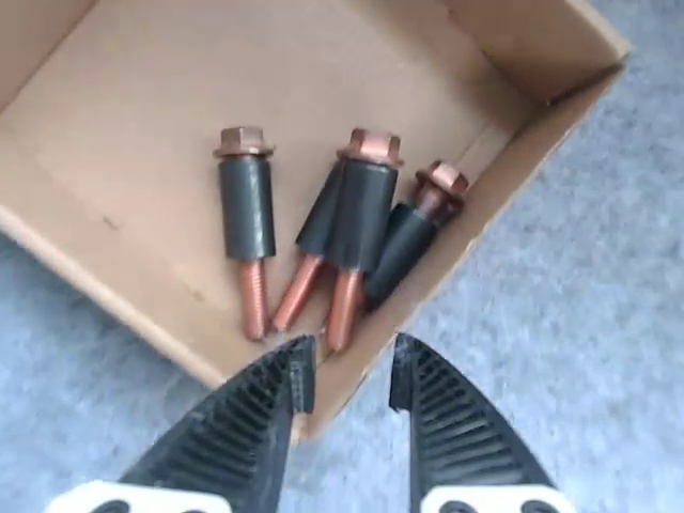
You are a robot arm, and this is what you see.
- How far apart are the spot at [89, 77] and the spot at [328, 260] in real space, point to point (cm)? Just the number.
= 10.9
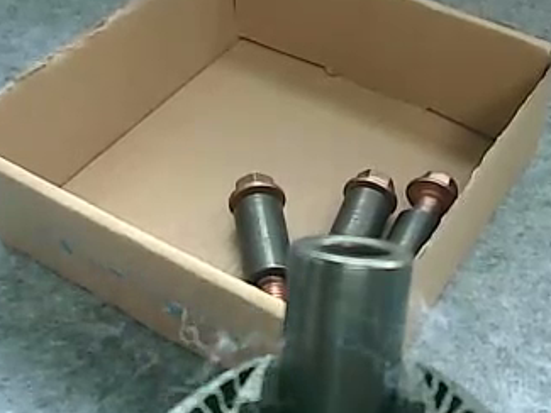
- How far apart are the spot at [543, 61] and the spot at [524, 93] in real space, point to point (cm)? Just the number.
= 1.7
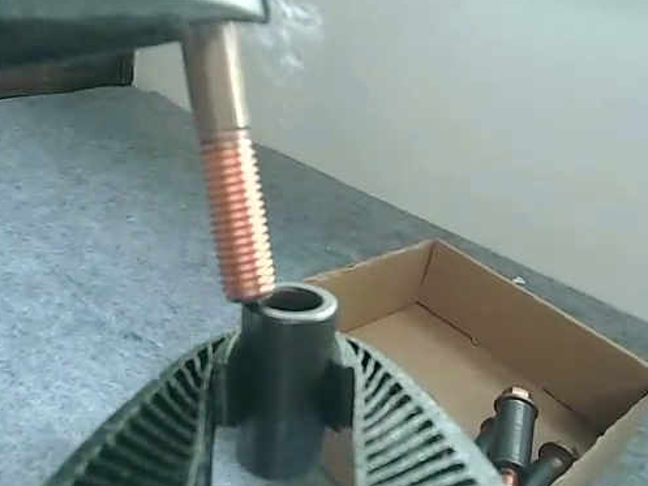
- How far apart are the spot at [110, 412] and the spot at [308, 231] in real space, point to point (cm)? Just the number.
= 23.7
